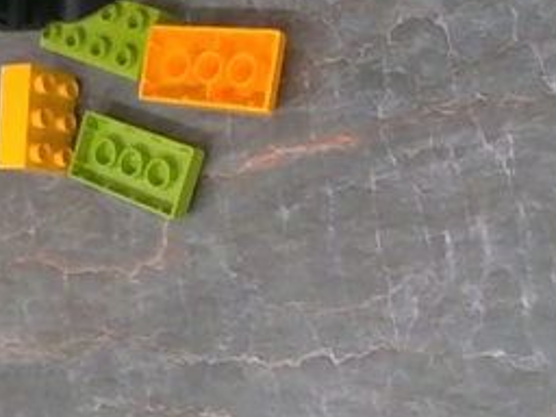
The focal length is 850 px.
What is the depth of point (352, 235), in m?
0.331
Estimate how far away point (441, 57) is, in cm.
31.4
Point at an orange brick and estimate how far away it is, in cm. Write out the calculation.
Location: (213, 68)
Edges: (207, 106), (215, 29)
Size in the image = √((215 − 207)² + (106 − 29)²) = 77 px
Real size ≈ 3.2 cm
Depth = focal length × real size / size in the image = 850 × 3.2 / 77 = 35.3 cm
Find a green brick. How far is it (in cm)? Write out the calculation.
Location: (150, 170)
Edges: (123, 199), (147, 131)
Size in the image = √((147 − 123)² + (199 − 131)²) = 72 px
Real size ≈ 3.2 cm
Depth = focal length × real size / size in the image = 850 × 3.2 / 72 = 37.8 cm
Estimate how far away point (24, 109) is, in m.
0.386
